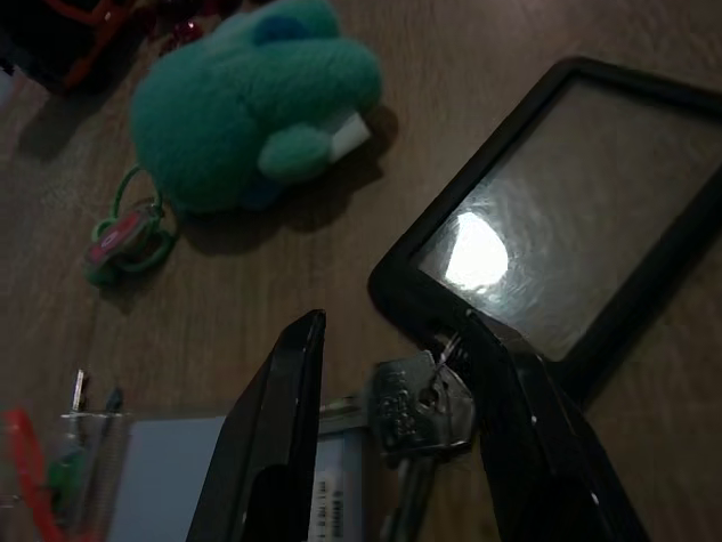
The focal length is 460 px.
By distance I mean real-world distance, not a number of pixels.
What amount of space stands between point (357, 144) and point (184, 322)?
9.3 centimetres

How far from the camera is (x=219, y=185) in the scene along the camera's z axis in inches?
6.71

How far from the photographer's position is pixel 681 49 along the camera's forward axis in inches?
5.73

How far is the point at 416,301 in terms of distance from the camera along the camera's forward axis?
0.141 meters

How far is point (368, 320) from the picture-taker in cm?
14.5

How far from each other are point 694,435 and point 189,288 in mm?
166

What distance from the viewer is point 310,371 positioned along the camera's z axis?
0.276ft

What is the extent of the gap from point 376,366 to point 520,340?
53mm

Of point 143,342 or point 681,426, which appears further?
point 143,342

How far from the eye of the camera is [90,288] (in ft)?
0.671

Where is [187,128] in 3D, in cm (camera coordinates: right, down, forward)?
(-6.2, -5.1, 16.4)

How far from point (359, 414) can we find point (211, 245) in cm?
9.8

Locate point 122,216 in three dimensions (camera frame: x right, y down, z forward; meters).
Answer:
(-0.106, -0.024, 0.203)

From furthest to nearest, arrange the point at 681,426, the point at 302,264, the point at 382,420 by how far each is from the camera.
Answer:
the point at 302,264 → the point at 382,420 → the point at 681,426

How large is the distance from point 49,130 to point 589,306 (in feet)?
1.049

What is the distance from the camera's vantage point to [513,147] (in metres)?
0.153

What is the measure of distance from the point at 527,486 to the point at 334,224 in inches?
4.56

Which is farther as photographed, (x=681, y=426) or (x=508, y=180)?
(x=508, y=180)

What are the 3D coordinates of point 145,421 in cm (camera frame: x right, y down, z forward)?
(-7.6, 5.3, 15.9)

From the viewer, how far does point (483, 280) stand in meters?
0.137

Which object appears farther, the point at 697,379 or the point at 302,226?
the point at 302,226

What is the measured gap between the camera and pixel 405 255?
150 millimetres

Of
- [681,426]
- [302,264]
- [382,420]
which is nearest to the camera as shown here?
[681,426]
